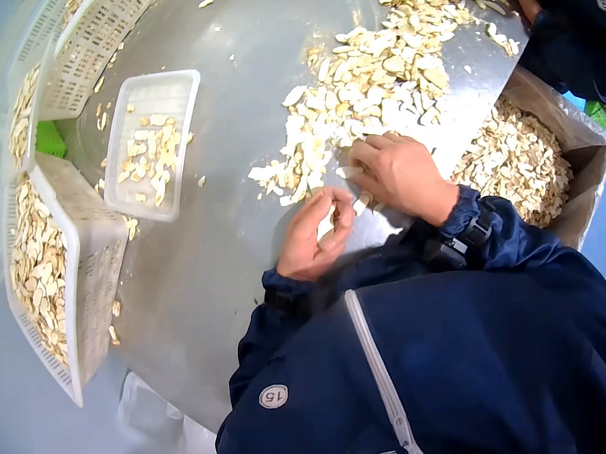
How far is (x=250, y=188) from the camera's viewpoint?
16.56 inches

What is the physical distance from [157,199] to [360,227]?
35.1 cm

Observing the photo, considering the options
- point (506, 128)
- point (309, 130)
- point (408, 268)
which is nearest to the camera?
point (408, 268)

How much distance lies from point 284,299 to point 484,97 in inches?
17.78

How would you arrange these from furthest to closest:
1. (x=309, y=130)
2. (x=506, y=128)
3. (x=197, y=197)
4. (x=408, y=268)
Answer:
(x=506, y=128) → (x=197, y=197) → (x=309, y=130) → (x=408, y=268)

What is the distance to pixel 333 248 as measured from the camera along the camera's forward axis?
0.352 metres

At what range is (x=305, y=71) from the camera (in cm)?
38.5

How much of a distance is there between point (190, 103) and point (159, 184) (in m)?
0.152

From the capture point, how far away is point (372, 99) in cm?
36.5

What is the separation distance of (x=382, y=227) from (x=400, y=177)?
0.377ft

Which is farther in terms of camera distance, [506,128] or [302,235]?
[506,128]

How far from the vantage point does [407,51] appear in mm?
330

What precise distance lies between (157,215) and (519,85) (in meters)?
0.906

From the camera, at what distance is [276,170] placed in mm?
409

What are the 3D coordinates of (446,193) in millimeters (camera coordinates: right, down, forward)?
(166, -38, 283)

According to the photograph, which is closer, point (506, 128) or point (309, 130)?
point (309, 130)

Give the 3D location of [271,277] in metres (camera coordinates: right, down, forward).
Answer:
(-0.046, 0.071, 0.380)

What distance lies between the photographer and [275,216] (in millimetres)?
419

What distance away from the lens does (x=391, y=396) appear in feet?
0.522

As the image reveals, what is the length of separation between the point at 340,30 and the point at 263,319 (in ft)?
1.549

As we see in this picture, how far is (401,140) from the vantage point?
12.67 inches

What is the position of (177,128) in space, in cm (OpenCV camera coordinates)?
(-22.4, -16.6, 41.9)
